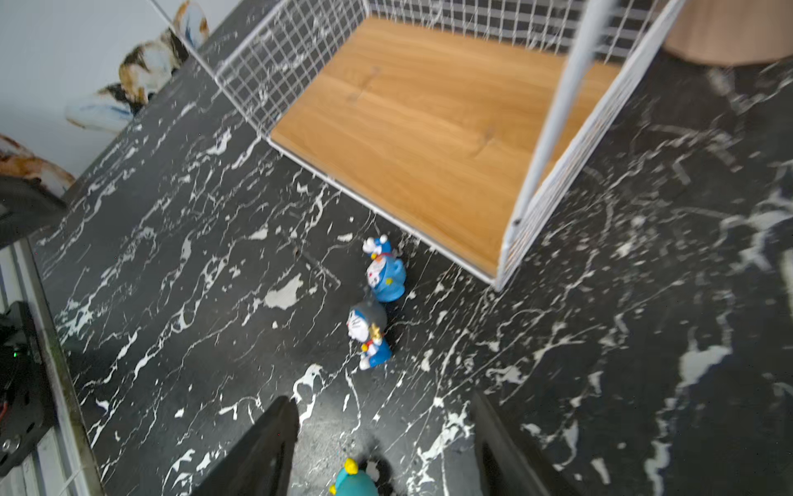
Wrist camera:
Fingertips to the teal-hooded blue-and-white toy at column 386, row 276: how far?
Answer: Around 4.4 inches
